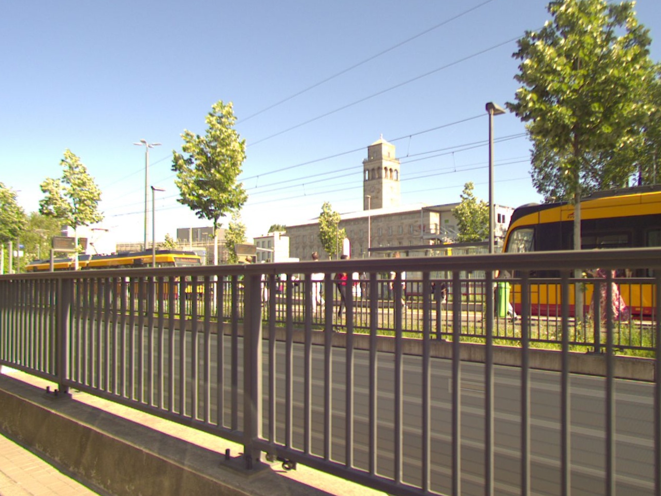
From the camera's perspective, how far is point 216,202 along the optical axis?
14.5m

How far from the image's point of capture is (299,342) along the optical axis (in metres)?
10.4

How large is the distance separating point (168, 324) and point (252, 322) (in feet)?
11.2

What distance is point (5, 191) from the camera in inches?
1124

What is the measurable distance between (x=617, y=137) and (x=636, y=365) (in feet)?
12.1

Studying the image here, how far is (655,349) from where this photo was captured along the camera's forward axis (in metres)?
7.13

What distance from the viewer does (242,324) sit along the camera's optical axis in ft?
42.2

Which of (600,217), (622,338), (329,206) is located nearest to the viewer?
(622,338)

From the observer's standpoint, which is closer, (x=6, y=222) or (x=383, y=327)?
(x=383, y=327)

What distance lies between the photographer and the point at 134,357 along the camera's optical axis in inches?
588

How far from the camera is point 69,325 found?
14.3ft

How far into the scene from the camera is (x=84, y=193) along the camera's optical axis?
21.7 m

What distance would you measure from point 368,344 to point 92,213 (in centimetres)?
1767

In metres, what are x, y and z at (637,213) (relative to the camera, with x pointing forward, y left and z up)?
(12.02, -7.25, 0.78)

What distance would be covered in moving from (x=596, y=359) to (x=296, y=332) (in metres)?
5.71

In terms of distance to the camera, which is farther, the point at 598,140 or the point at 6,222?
the point at 6,222

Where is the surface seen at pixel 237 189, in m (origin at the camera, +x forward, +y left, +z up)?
(14.78, 2.61, 1.60)

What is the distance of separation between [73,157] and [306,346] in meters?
17.0

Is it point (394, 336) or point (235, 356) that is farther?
point (235, 356)

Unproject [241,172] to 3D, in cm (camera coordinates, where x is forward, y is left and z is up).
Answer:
(1481, 252, 206)

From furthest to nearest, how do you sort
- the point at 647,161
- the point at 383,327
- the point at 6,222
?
the point at 647,161, the point at 6,222, the point at 383,327

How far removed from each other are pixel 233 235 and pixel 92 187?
18618 mm

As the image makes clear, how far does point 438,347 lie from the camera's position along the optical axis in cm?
820
